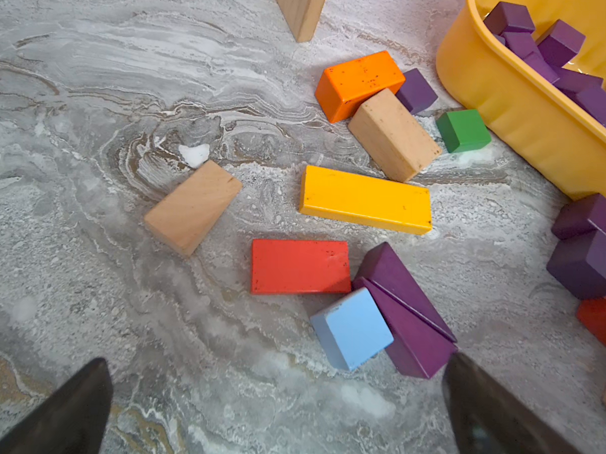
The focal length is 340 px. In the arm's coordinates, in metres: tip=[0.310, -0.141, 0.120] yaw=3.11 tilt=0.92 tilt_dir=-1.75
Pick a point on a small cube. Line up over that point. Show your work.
Small cube: at (351, 329)
Going straight down, the gripper lands at: (242, 359)
Error right in the picture: about 0.056 m
Error up in the picture: about 0.014 m
Picture right, in the arm's axes = (cos(yaw), sin(yaw)) = (cos(3.11), sin(3.11)) = (-1.000, 0.032)
Picture up, in the arm's axes = (-sin(yaw), cos(yaw)) = (-0.032, -1.000)
Move = error right * picture right + error up * picture up = 0.056 * (-1.000, 0.032) + 0.014 * (-0.032, -1.000) = (-0.056, -0.012) m
Goal = tip + move = (0.310, -0.141) + (-0.056, -0.012) = (0.254, -0.153) m
Distance to move = sqrt((-0.056)^2 + (-0.012)^2) = 0.057 m
Lined up before moving (within 0.02 m)? 0.057 >= 0.02, so no
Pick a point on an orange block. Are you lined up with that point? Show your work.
Orange block: at (355, 80)
Going straight down, the gripper lands at: (242, 359)
Error right in the picture: about 0.072 m
Error up in the picture: about 0.172 m
Picture right, in the arm's axes = (cos(yaw), sin(yaw)) = (cos(3.11), sin(3.11)) = (-1.000, 0.032)
Picture up, in the arm's axes = (-sin(yaw), cos(yaw)) = (-0.032, -1.000)
Move = error right * picture right + error up * picture up = 0.072 * (-1.000, 0.032) + 0.172 * (-0.032, -1.000) = (-0.078, -0.170) m
Goal = tip + move = (0.310, -0.141) + (-0.078, -0.170) = (0.232, -0.311) m
Distance to move = sqrt((-0.078)^2 + (-0.170)^2) = 0.187 m
Lined up (within 0.02 m)? 0.187 >= 0.02, so no
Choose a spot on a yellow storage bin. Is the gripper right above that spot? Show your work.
Yellow storage bin: at (499, 86)
Going straight down, the gripper lands at: (242, 359)
Error right in the picture: about 0.181 m
Error up in the picture: about 0.172 m
Picture right, in the arm's axes = (cos(yaw), sin(yaw)) = (cos(3.11), sin(3.11)) = (-1.000, 0.032)
Picture up, in the arm's axes = (-sin(yaw), cos(yaw)) = (-0.032, -1.000)
Move = error right * picture right + error up * picture up = 0.181 * (-1.000, 0.032) + 0.172 * (-0.032, -1.000) = (-0.187, -0.166) m
Goal = tip + move = (0.310, -0.141) + (-0.187, -0.166) = (0.123, -0.307) m
Distance to move = sqrt((-0.187)^2 + (-0.166)^2) = 0.250 m
Lined up (within 0.02 m)? 0.250 >= 0.02, so no
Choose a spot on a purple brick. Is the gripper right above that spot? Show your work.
Purple brick: at (590, 264)
Going straight down, the gripper lands at: (242, 359)
Error right in the picture: about 0.224 m
Error up in the picture: about 0.052 m
Picture right, in the arm's axes = (cos(yaw), sin(yaw)) = (cos(3.11), sin(3.11)) = (-1.000, 0.032)
Picture up, in the arm's axes = (-sin(yaw), cos(yaw)) = (-0.032, -1.000)
Move = error right * picture right + error up * picture up = 0.224 * (-1.000, 0.032) + 0.052 * (-0.032, -1.000) = (-0.226, -0.045) m
Goal = tip + move = (0.310, -0.141) + (-0.226, -0.045) = (0.084, -0.186) m
Distance to move = sqrt((-0.226)^2 + (-0.045)^2) = 0.230 m
Lined up (within 0.02 m)? 0.230 >= 0.02, so no
